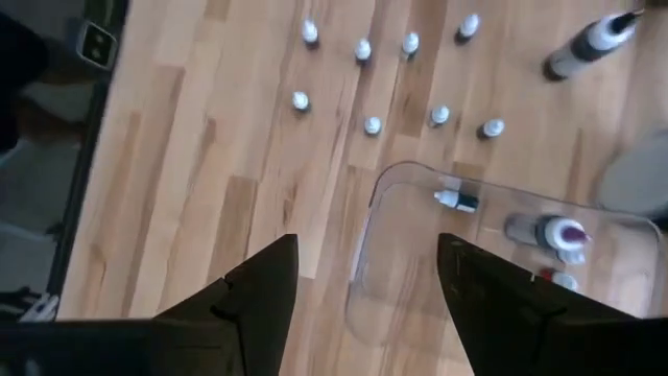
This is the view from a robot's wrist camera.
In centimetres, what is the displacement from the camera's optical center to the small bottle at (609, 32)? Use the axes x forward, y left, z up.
(30.9, -24.5, 14.4)
